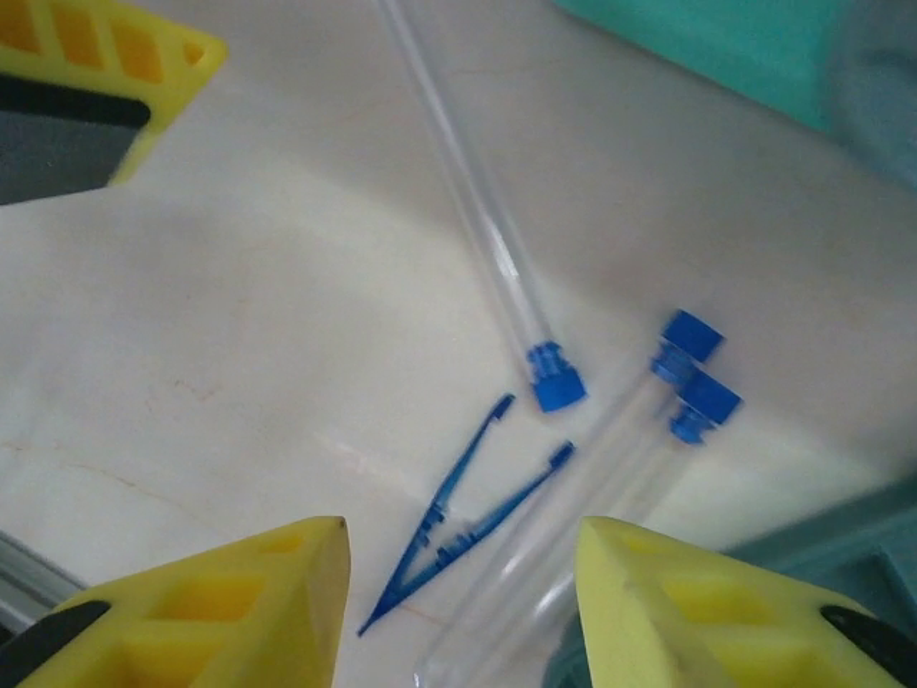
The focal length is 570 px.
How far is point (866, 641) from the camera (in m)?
0.057
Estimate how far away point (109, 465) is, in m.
0.236
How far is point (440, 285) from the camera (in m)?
0.194
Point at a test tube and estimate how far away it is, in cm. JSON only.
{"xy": [555, 380], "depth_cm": 18.3}
